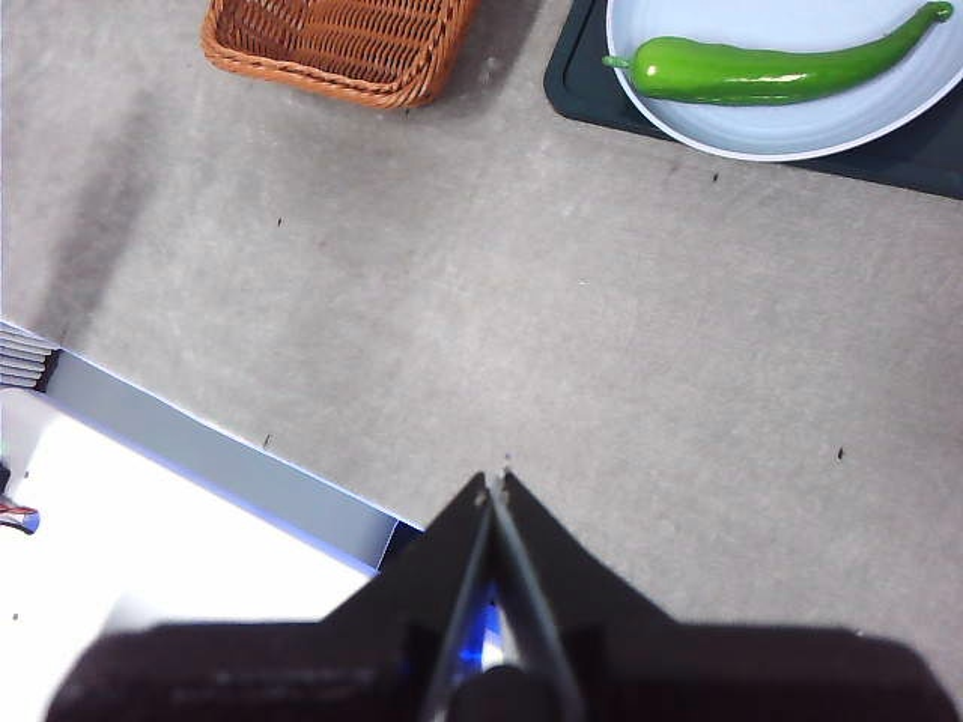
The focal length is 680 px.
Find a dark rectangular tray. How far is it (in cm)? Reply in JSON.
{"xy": [921, 157], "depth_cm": 35.2}
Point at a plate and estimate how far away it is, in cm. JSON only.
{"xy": [814, 128], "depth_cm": 36.7}
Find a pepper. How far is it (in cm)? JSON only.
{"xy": [673, 68], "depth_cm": 36.4}
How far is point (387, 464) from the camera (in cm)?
42.8
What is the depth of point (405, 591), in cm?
8.5
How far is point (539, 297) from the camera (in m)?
0.41
